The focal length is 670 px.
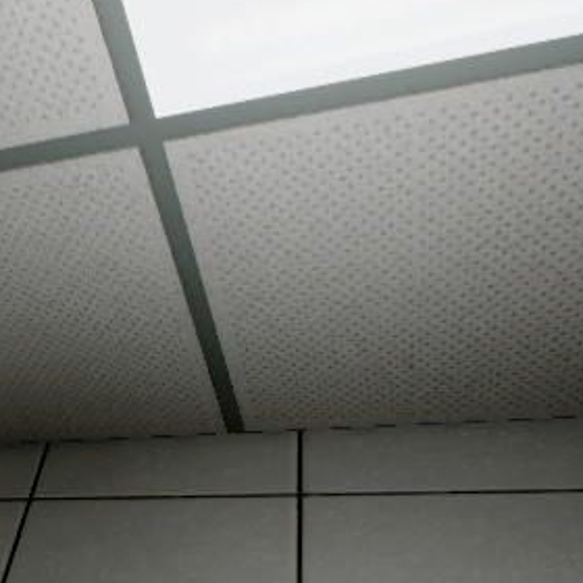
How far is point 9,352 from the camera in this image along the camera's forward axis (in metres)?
1.75

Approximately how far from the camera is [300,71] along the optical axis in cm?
128

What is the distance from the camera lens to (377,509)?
175cm

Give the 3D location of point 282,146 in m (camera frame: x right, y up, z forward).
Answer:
(-0.03, 0.28, 1.37)

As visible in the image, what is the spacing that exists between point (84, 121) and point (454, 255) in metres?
0.83

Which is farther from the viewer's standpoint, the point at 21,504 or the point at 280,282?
the point at 21,504

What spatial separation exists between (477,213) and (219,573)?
3.41 ft

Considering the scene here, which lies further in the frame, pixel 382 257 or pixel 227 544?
pixel 227 544

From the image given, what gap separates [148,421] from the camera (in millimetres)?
1940

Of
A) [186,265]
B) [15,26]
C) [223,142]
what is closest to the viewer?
[15,26]

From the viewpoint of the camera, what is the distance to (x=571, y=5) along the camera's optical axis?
124cm

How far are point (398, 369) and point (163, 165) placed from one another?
2.64 ft

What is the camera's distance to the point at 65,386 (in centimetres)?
184

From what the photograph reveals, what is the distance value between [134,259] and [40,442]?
0.88 m

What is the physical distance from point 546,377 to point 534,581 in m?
0.49

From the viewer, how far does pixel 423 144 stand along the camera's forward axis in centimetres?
138

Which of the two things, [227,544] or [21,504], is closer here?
[227,544]

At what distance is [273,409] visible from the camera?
6.21ft

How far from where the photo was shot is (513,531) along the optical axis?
168cm

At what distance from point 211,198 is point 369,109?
1.17 feet

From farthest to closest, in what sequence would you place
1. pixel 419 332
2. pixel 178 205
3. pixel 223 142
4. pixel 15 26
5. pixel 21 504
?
pixel 21 504
pixel 419 332
pixel 178 205
pixel 223 142
pixel 15 26

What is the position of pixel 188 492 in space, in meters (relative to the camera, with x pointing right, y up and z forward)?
(-0.30, -0.58, 1.84)

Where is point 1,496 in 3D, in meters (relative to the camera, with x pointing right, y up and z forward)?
(-0.90, -0.64, 1.89)
